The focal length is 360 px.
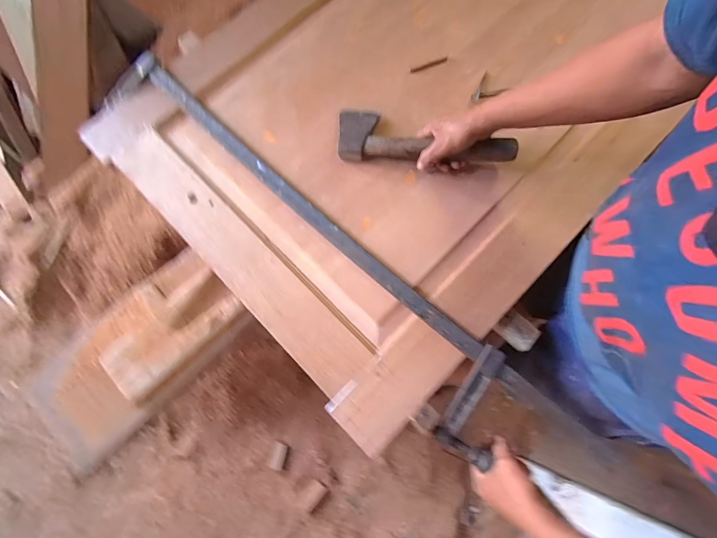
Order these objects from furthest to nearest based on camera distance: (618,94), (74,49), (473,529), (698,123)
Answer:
(473,529)
(74,49)
(618,94)
(698,123)

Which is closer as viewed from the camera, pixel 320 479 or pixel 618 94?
pixel 618 94

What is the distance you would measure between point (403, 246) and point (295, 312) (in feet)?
0.73

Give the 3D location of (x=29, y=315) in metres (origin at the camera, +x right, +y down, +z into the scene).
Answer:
(-1.114, 0.156, 1.226)

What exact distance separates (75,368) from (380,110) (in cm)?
74.0

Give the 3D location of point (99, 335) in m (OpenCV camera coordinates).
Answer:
(-0.468, 0.121, 0.655)

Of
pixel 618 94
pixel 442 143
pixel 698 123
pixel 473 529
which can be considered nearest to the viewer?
pixel 698 123

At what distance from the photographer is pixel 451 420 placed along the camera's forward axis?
0.55m

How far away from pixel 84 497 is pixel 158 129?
1214 mm

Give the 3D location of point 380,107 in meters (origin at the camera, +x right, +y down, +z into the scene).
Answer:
(0.043, -0.314, 0.704)

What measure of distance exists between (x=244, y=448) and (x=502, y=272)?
105.7cm

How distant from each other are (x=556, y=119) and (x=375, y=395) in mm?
478

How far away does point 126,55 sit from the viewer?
3.343 ft

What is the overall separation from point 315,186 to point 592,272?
0.46 metres

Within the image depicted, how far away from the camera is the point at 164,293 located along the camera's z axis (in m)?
0.68

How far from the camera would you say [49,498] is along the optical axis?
3.762 ft

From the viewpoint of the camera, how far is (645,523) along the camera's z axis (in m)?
0.86

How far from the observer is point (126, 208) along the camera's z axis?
36.03 inches

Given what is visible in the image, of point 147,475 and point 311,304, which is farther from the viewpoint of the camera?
point 147,475

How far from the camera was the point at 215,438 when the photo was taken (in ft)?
4.03

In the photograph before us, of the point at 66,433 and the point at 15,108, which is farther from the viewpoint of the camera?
the point at 15,108

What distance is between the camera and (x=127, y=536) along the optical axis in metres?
1.17

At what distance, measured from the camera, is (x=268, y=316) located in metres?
0.60
